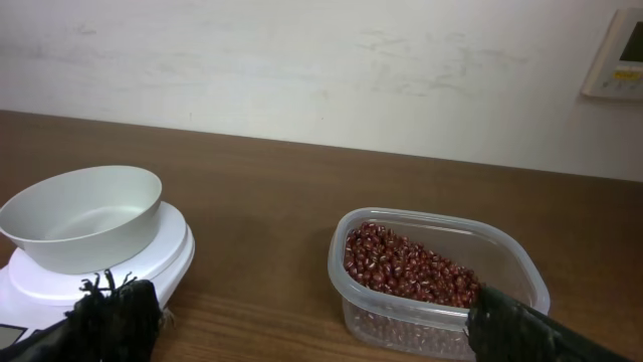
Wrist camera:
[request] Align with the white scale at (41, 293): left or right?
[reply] left
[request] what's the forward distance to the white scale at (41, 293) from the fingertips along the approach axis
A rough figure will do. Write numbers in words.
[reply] twelve centimetres
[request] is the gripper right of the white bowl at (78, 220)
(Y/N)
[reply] Y
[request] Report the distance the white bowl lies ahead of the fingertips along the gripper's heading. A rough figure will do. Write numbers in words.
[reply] twenty centimetres
